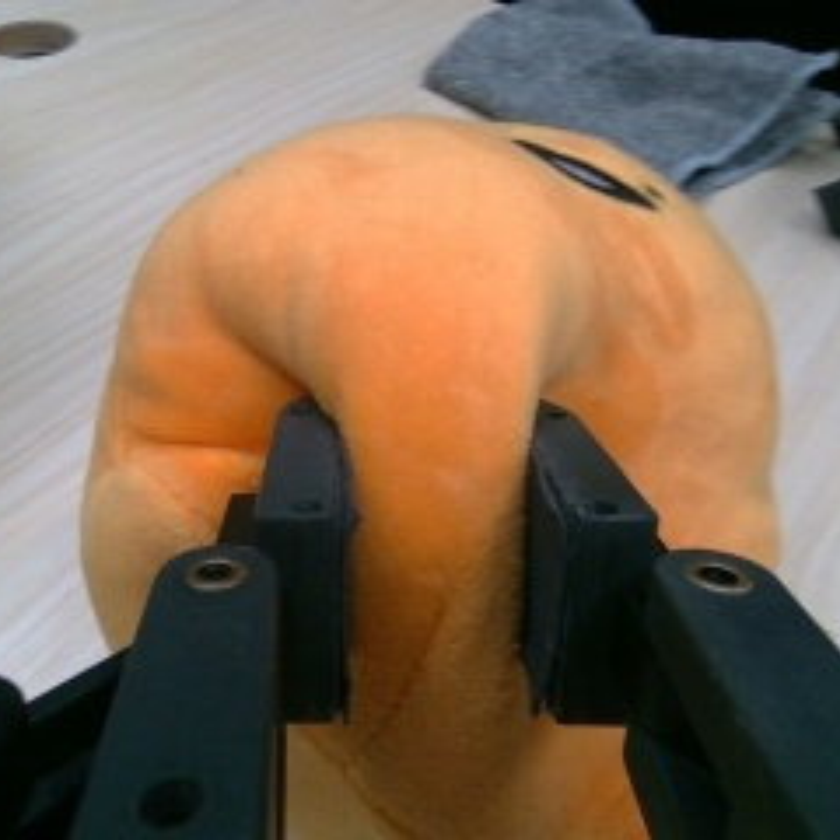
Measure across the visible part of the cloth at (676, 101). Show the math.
Actual size ≈ 18.6 cm
Endpoints: (453, 46), (806, 134)
Size in pixels = √((806 − 453)² + (134 − 46)²) = 364 px
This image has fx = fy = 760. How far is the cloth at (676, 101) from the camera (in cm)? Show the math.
Depth = focal length × actual size ÷ size in pixels = 760 × 18.6 ÷ 364 = 38.8 cm
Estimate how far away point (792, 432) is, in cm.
25.3
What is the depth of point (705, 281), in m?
0.140
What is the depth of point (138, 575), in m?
0.119
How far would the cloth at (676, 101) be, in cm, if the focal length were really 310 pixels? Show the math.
Depth = focal length × actual size ÷ size in pixels = 310 × 18.6 ÷ 364 = 15.8 cm
